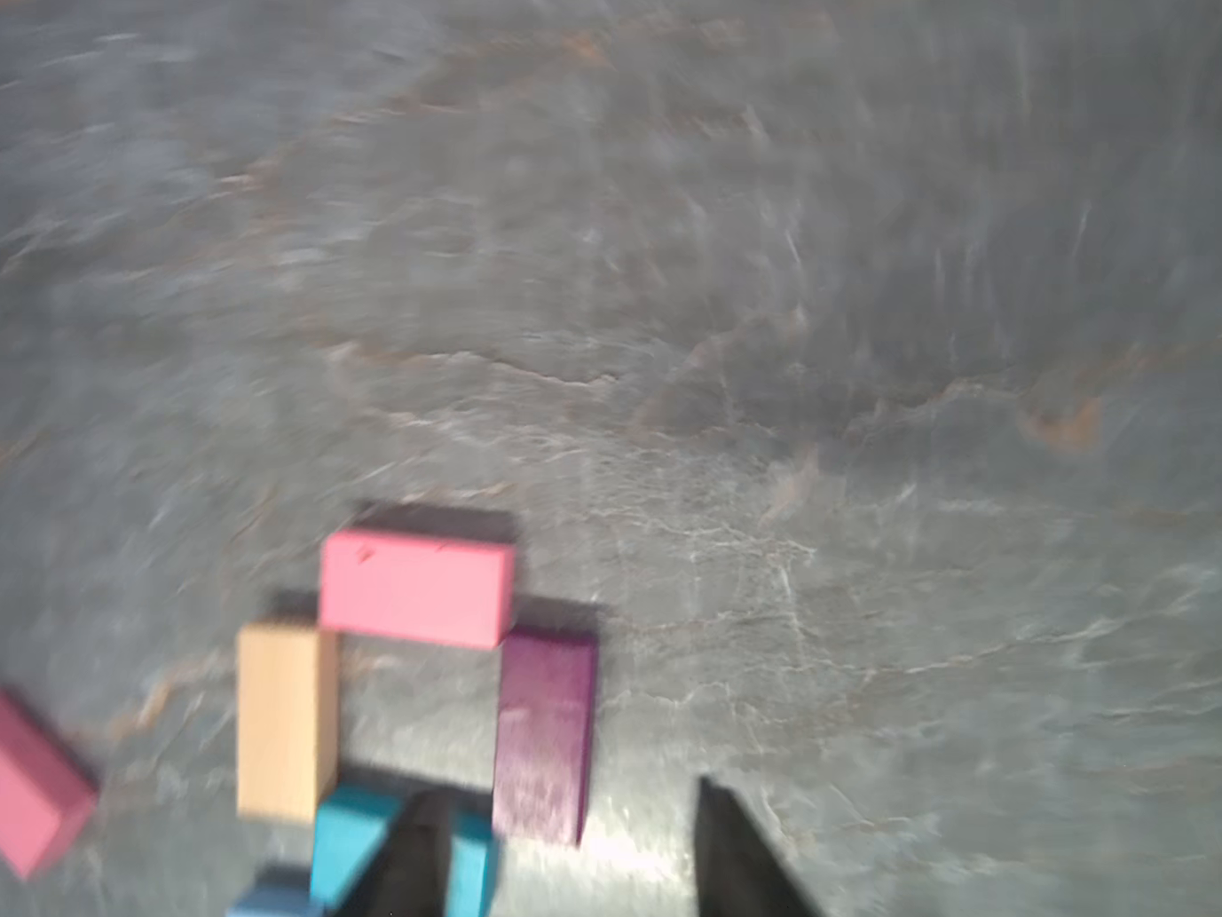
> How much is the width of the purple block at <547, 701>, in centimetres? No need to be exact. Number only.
3
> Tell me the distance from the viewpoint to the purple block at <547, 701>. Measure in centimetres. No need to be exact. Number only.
18
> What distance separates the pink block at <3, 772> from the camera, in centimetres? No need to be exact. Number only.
22
